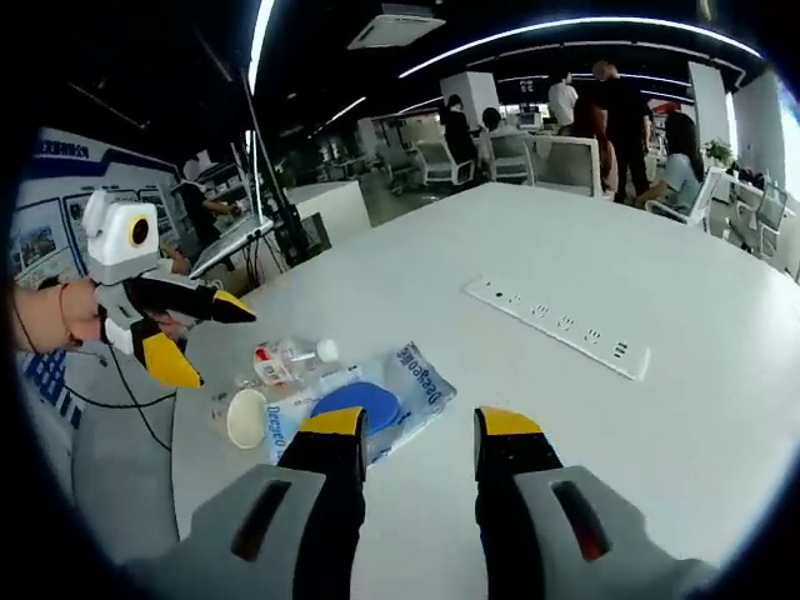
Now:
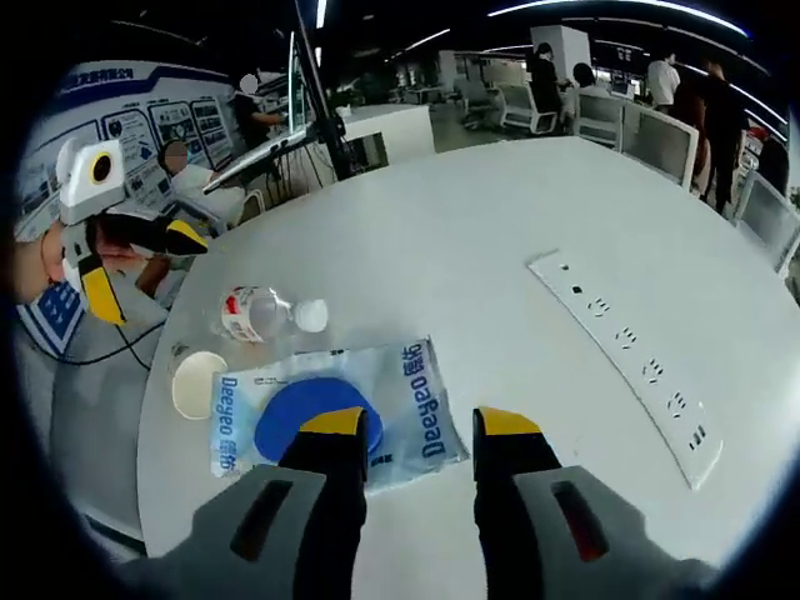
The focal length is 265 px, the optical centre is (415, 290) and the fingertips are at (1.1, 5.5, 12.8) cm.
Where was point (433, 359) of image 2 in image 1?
[417, 352]
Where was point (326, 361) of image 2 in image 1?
[347, 376]
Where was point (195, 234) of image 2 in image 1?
[242, 304]
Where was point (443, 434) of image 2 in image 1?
[438, 386]
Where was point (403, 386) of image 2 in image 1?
[404, 371]
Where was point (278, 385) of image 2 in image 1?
[313, 402]
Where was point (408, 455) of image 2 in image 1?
[420, 407]
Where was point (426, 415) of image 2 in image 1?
[423, 381]
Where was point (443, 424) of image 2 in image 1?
[435, 381]
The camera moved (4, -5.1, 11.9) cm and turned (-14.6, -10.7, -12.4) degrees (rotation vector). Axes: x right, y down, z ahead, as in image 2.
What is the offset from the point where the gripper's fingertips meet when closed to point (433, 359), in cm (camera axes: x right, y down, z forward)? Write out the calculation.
In image 1: (417, 352)
Lens distortion: small
Corrected for the turn = (417, 352) rotated by (14.6, 10.7, 12.4) degrees = (460, 288)
Shift in y = 288 − 359 = -71 px
Pixels from centre = 288 − 290 = -2 px
Depth = (focal length × move down − pixels from centre × move ahead) ÷ shift = (265 × (-5.1) − (-2) × 11.9) ÷ (-71) = (-1351.5 − (-23.8)) ÷ (-71) = -1327.7 ÷ (-71) = 18.7 cm
Right of the camera = (x − centre x) × depth ÷ focal length = (433 − 415) × 18.7 ÷ 265 = 1.3 cm
Down from the camera = (y − centre y) × depth ÷ focal length = (359 − 290) × 18.7 ÷ 265 = 4.9 cm
Offset = (right, down, depth) − fingertips = (1.3, 4.9, 18.7) − (1.1, 5.5, 12.8) = (0.2, -0.6, 5.9) cm
If I closed now, would that point be between the fingertips? no
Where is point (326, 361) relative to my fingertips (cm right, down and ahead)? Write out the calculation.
In image 1: (347, 376)
Lens distortion: small
Corrected for the turn = (347, 376) rotated by (14.6, 10.7, 12.4) degrees = (391, 294)
Shift in y = 294 − 361 = -67 px
Pixels from centre = 294 − 290 = 4 px
Depth = (focal length × move down − pixels from centre × move ahead) ÷ shift = (265 × (-5.1) − 4 × 11.9) ÷ (-67) = (-1351.5 − 47.6) ÷ (-67) = -1399.1 ÷ (-67) = 20.9 cm
Right of the camera ≈ -7.5 cm
Down from the camera ≈ 6.0 cm
Offset = (right, down, depth) − fingertips = (-7.5, 6.0, 20.9) − (1.1, 5.5, 12.8) = (-8.6, 0.5, 8.1) cm
If I closed now, would that point be between the fingertips? no
